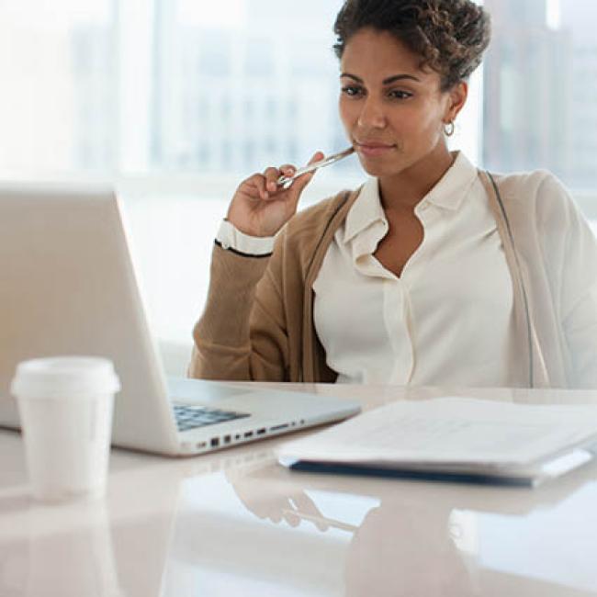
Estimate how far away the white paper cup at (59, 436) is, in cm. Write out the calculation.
Edges: (63, 357), (63, 499)
Physical span ≈ 10.7 cm
Span in the image = 499 − 357 = 142 px
Focal length ≈ 2040 px
Depth = focal length × physical span / span in the image = 2040 × 10.7 / 142 = 153.7 cm
